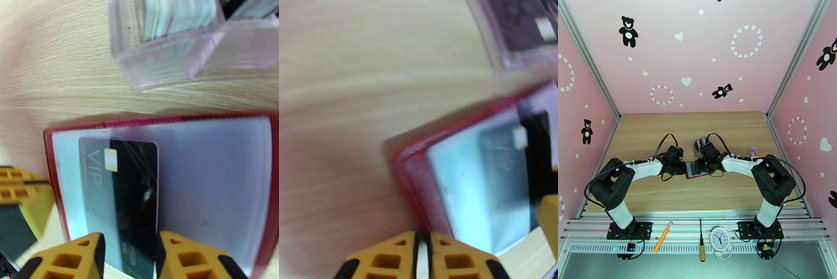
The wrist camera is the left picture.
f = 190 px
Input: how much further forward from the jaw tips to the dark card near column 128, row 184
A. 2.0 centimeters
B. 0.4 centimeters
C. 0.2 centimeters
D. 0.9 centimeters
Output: A. 2.0 centimeters
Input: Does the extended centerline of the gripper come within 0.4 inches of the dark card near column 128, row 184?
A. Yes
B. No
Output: B. No
